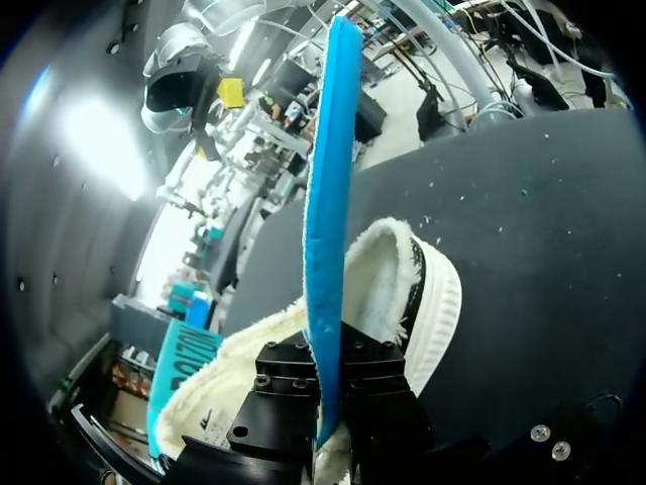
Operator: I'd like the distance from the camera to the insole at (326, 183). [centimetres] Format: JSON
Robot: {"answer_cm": 6.1}
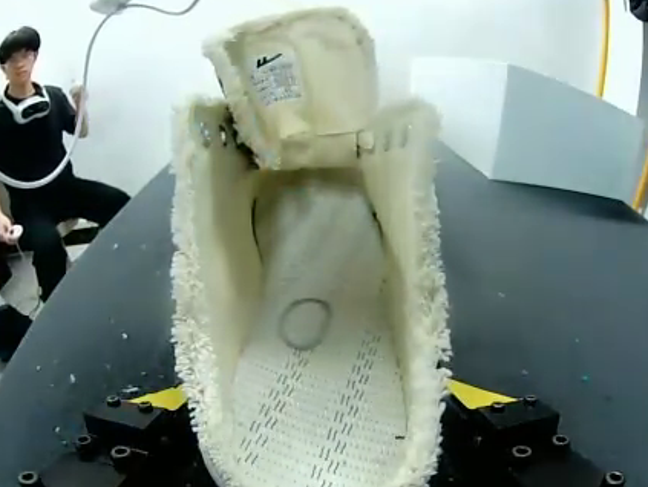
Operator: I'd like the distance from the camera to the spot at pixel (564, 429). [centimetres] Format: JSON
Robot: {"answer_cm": 9.2}
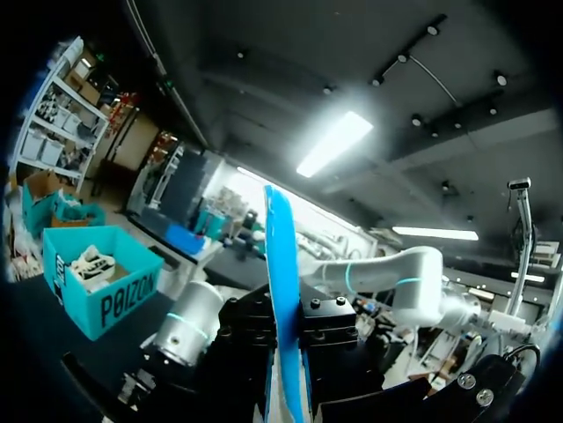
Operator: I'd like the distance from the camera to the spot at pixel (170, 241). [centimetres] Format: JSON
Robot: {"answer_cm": 124.7}
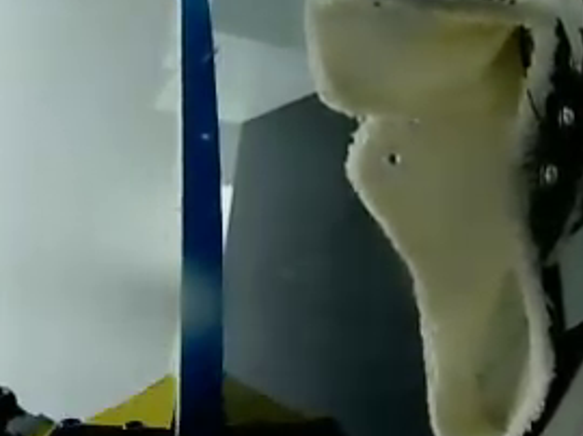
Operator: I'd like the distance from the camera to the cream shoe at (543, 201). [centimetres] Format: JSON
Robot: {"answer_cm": 10.7}
